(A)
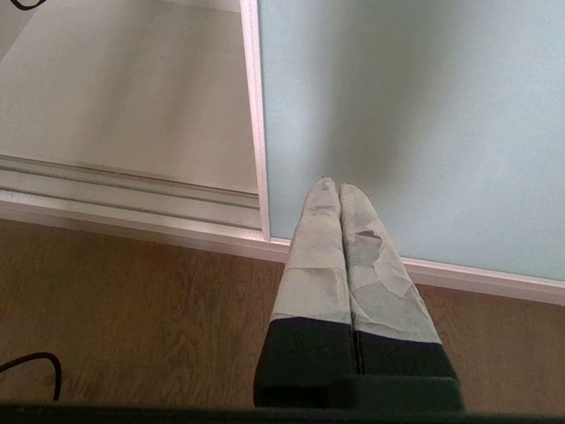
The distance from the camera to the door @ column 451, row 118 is thirty-three centimetres.
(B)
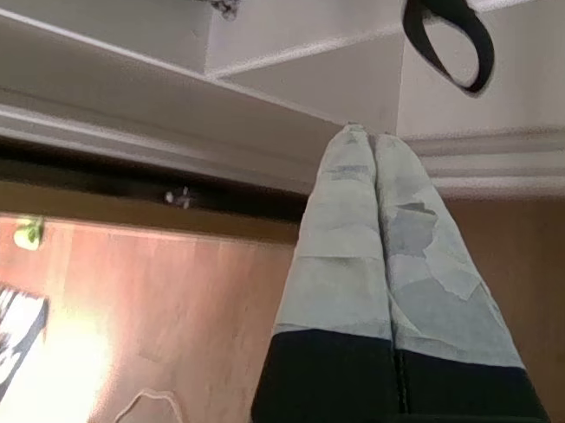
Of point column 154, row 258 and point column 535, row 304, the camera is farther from point column 154, row 258.
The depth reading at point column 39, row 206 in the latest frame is eighty-one centimetres.
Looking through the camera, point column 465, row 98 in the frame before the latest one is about thirty-one centimetres away.
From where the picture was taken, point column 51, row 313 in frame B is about two hundred fifty-four centimetres away.
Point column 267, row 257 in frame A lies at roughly seventy-four centimetres from the camera.
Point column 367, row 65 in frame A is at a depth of thirty centimetres.
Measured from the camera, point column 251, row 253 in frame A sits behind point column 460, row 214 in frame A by twenty-five centimetres.
